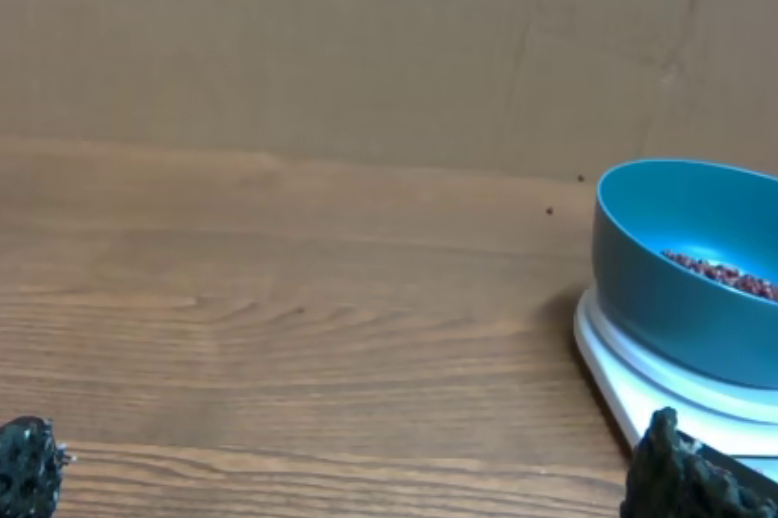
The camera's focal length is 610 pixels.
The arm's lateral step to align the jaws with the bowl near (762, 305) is 18.1 centimetres right.
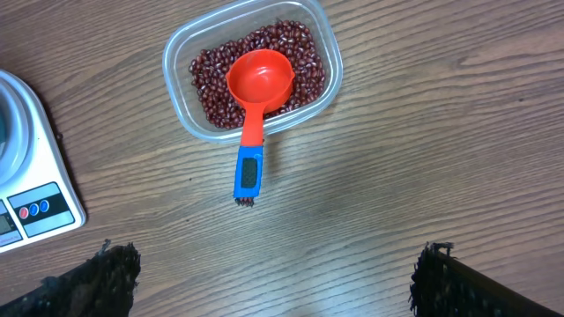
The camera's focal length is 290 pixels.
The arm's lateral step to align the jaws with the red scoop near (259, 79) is 2.2 centimetres left.
